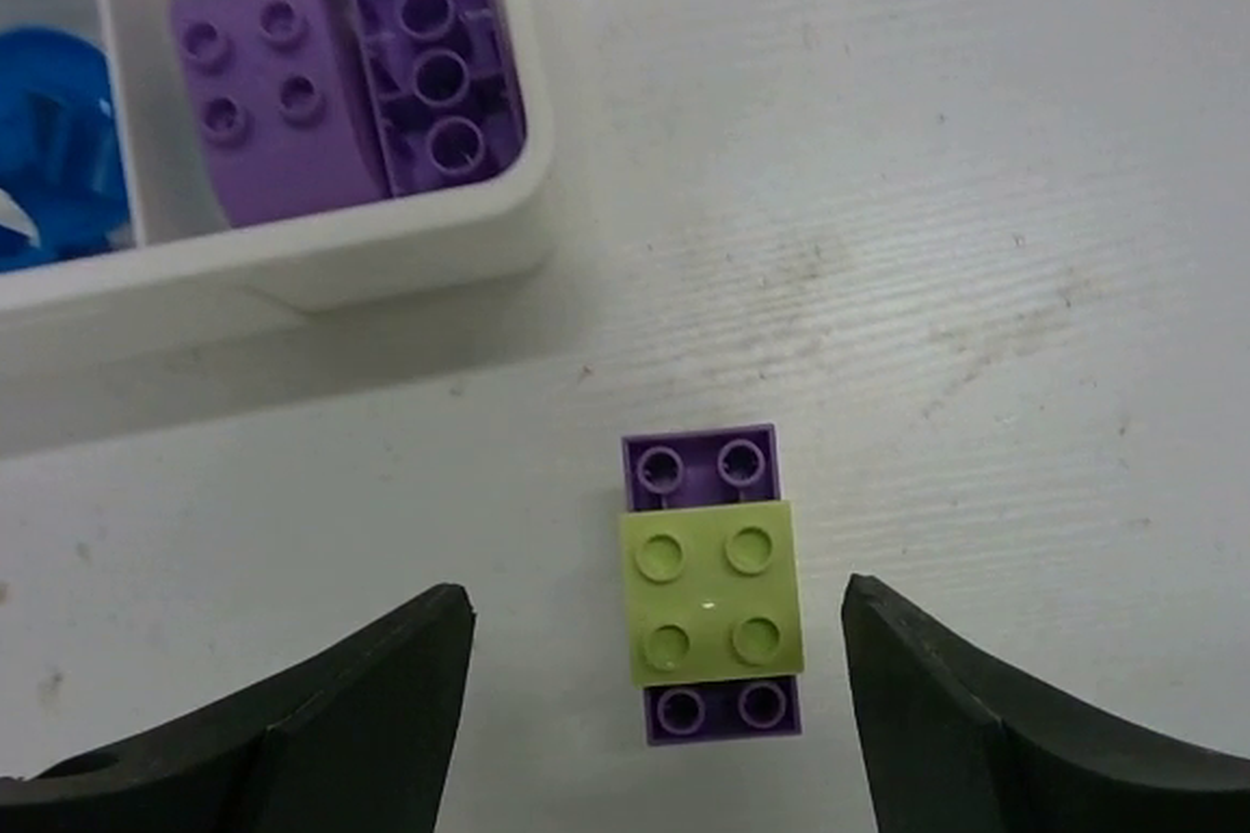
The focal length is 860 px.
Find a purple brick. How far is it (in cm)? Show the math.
Position in the image: (760, 708)
Edges: (648, 716), (799, 705)
Size in pixels = √((799 - 648)² + (716 - 705)²) = 151 px
True size ≈ 3.0 cm
Depth = focal length × true size / size in pixels = 860 × 3.0 / 151 = 17.1 cm
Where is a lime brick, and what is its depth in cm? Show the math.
Position in the image: (708, 570)
Edges: (704, 509), (719, 681)
Size in pixels = √((719 - 704)² + (681 - 509)²) = 173 px
True size ≈ 3.1 cm
Depth = focal length × true size / size in pixels = 860 × 3.1 / 173 = 15.4 cm
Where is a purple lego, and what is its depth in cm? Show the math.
Position in the image: (264, 40)
Edges: (194, 112), (361, 76)
Size in pixels = √((361 - 194)² + (112 - 76)²) = 171 px
True size ≈ 3.4 cm
Depth = focal length × true size / size in pixels = 860 × 3.4 / 171 = 17.1 cm
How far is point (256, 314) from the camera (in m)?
0.19
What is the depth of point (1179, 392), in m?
0.21
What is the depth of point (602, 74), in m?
0.22
